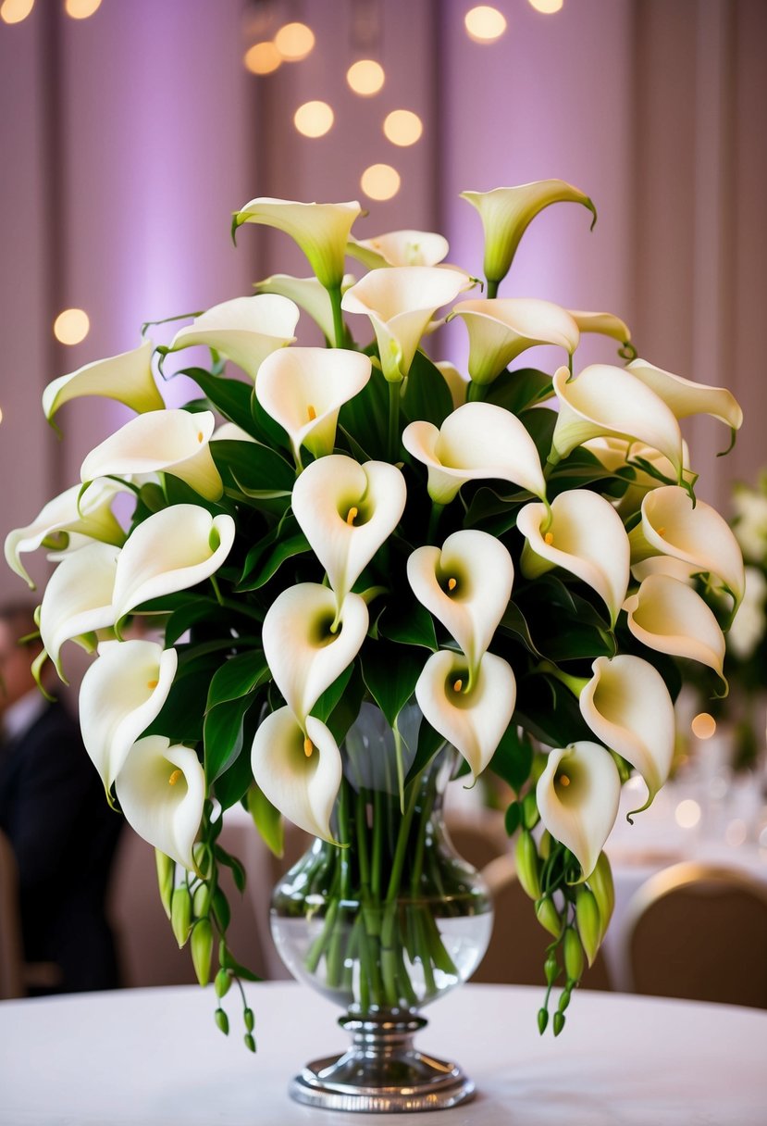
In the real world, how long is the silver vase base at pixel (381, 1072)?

around 0.13 m

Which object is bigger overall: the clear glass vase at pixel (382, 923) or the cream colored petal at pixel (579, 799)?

I'd go with the clear glass vase.

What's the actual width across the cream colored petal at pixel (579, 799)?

It's about 0.06 m across.

